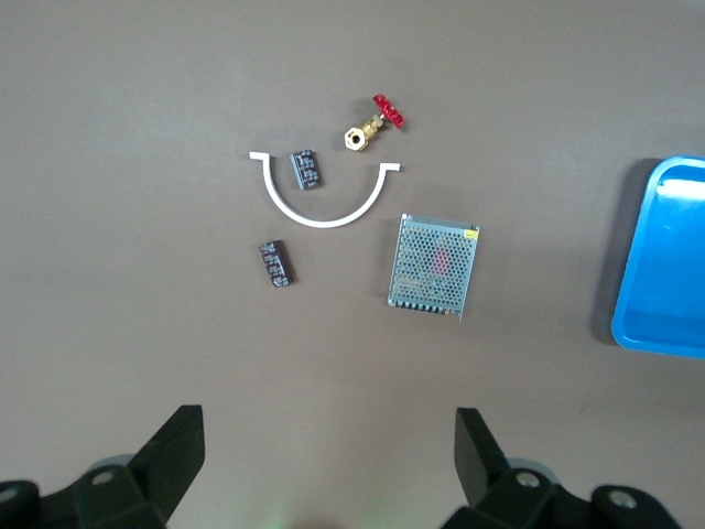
**Question:** What's the range from the camera to the white arch? (in mm) Format: JSON
**Answer:** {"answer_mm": 578}

